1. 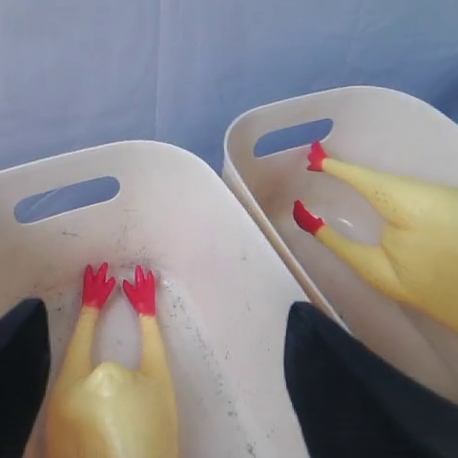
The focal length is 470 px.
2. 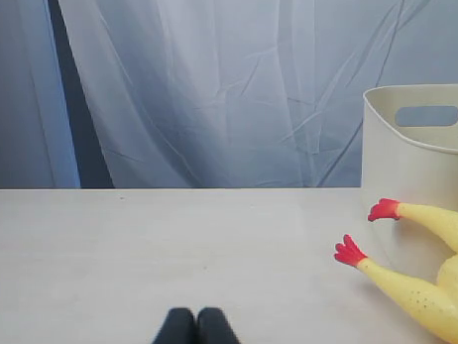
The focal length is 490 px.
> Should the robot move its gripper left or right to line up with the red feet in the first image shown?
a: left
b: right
a
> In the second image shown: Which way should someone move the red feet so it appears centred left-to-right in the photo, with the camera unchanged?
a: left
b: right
a
